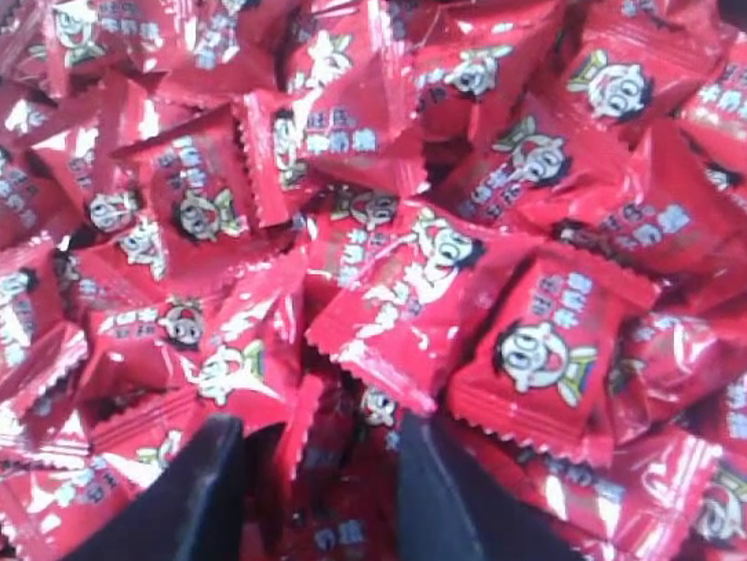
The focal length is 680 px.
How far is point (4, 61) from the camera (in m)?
0.180
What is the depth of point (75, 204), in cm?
17.8
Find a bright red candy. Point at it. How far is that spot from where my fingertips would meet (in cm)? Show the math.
Where the fingertips would meet: at (320, 460), depth ≈ 12.0 cm
Bright red candy: at (429, 290), depth ≈ 12.6 cm
Forward = object depth − fingertip depth = 12.6 − 12.0 = 0.6 cm
Right of the fingertips ≈ 2.0 cm
Down from the fingertips ≈ -3.0 cm
Distance = √(forward² + right² + down²) = √(0.6² + 2.0² + (-3.0)²) = 3.7 cm
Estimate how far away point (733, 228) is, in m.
0.120
